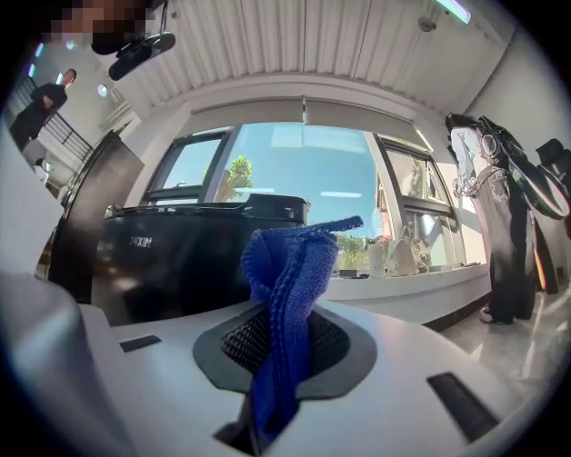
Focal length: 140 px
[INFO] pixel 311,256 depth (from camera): 8.4 cm
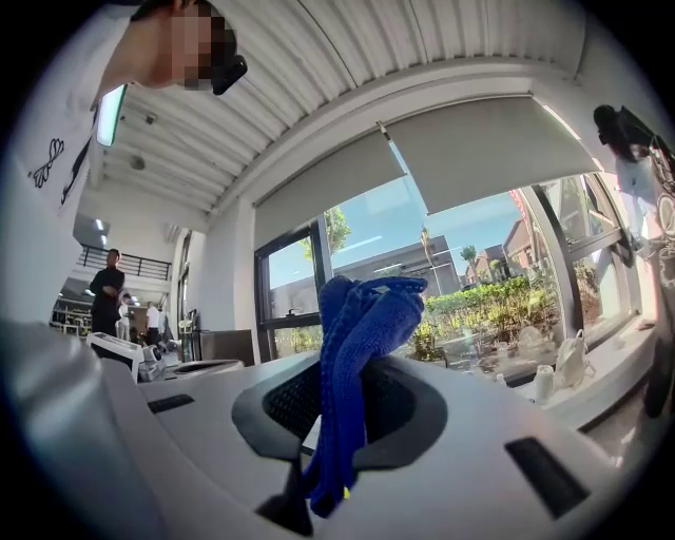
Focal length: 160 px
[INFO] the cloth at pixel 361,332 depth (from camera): 8.0 cm
